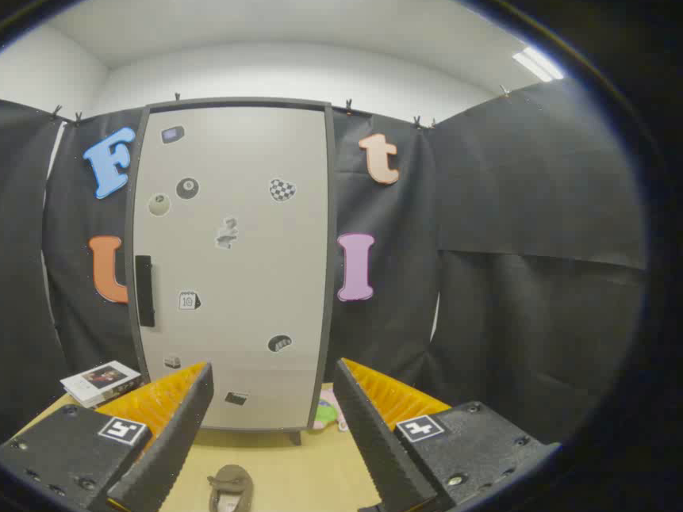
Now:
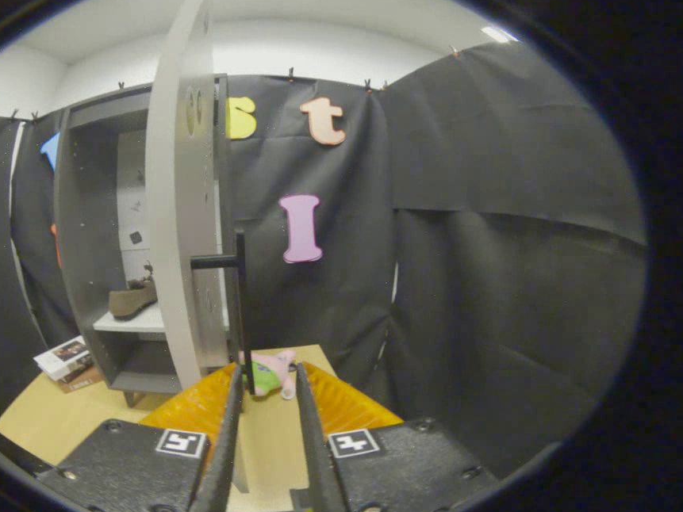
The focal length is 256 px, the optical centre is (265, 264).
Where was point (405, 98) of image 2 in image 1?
[455, 139]
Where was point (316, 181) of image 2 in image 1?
[372, 220]
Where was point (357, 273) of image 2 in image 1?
[402, 310]
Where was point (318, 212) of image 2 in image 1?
[372, 252]
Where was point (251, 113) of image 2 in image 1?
hidden
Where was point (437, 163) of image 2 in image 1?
[481, 207]
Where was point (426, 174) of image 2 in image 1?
[471, 217]
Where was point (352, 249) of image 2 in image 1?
[400, 287]
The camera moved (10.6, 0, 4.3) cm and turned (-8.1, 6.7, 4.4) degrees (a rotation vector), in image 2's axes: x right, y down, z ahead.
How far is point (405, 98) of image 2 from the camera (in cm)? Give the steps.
Same point in image 1: (455, 139)
Lens distortion: too large to triangulate
Depth ≈ 69.1 cm
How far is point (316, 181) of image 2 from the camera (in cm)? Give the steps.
Same point in image 1: (372, 220)
Lens distortion: too large to triangulate
Depth ≈ 96.8 cm
